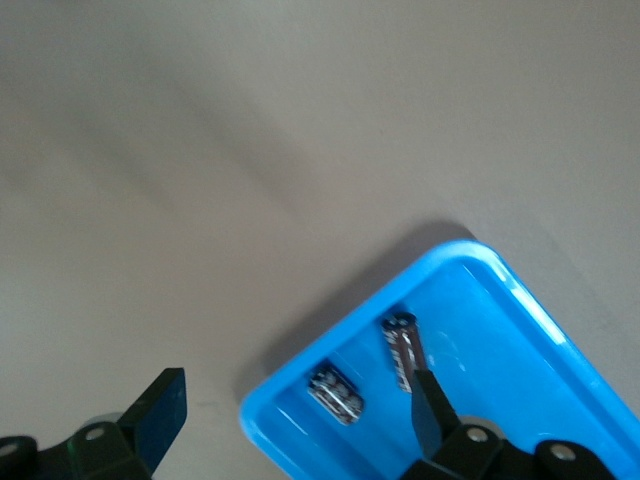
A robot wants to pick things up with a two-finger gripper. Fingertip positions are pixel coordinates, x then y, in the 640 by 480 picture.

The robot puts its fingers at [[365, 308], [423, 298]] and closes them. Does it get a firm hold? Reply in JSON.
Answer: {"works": false, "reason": "slips"}

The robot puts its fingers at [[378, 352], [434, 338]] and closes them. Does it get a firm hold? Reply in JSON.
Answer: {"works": true}

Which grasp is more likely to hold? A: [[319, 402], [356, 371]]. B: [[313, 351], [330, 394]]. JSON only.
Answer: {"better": "A", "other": "finger_hits_object"}

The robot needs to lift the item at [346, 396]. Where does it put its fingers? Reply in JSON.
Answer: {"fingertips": [[315, 415], [361, 358]]}

